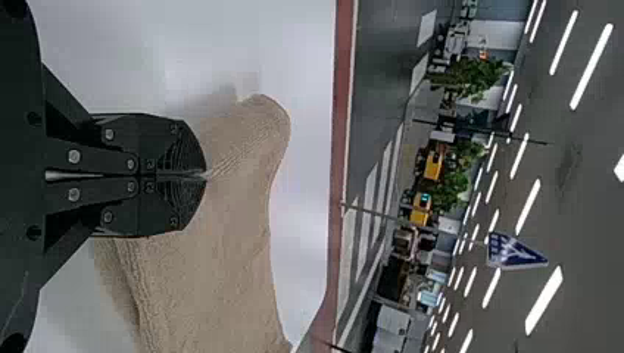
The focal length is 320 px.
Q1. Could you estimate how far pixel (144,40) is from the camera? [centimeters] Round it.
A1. 23

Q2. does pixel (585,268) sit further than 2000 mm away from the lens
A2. Yes.

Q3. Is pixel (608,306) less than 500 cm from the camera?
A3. Yes.

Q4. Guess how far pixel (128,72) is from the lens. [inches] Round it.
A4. 9

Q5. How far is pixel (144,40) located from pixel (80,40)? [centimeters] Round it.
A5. 4

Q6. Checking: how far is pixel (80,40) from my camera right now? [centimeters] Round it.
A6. 19

